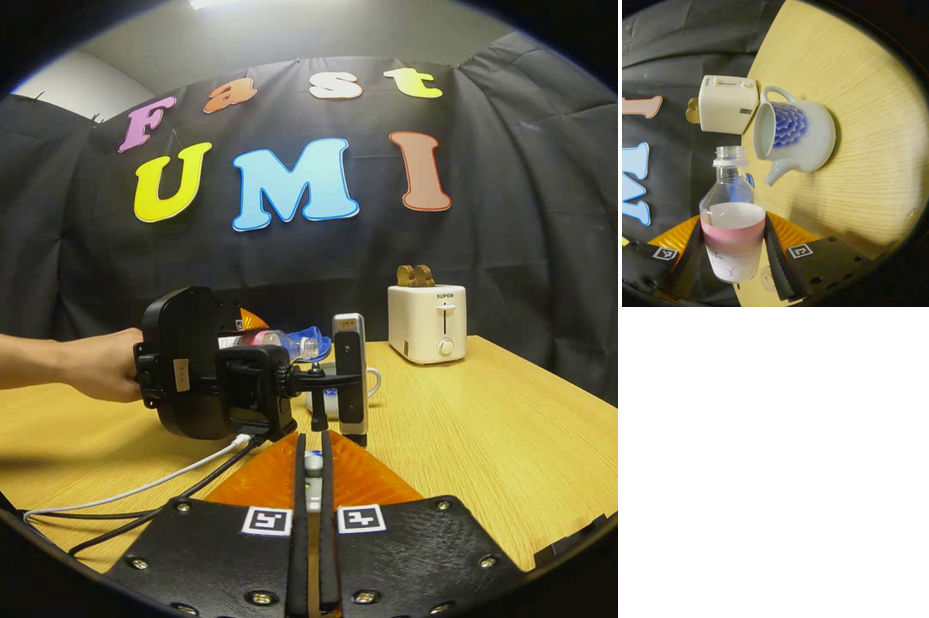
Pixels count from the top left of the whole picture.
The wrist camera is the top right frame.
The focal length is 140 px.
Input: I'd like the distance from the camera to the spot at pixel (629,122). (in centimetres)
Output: 32.0 cm
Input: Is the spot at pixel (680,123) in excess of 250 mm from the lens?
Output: Yep
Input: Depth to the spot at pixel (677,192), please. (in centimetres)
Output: 37.2 cm
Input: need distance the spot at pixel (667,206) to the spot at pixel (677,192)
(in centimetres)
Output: 8.0 cm
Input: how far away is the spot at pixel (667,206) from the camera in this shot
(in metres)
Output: 0.340 m
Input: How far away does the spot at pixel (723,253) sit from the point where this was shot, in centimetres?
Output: 8.7 cm
